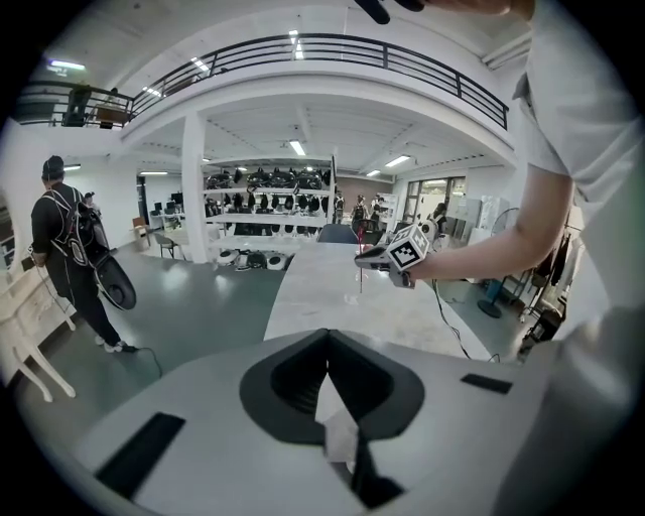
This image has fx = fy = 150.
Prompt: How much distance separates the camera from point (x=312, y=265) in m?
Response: 0.81 m

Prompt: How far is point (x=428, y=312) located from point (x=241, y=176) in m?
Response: 3.09 m

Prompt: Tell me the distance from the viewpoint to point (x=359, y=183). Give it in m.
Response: 5.10 m

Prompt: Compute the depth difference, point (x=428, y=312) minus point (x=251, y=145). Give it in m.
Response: -3.17 m

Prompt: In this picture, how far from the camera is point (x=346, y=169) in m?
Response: 4.94 m

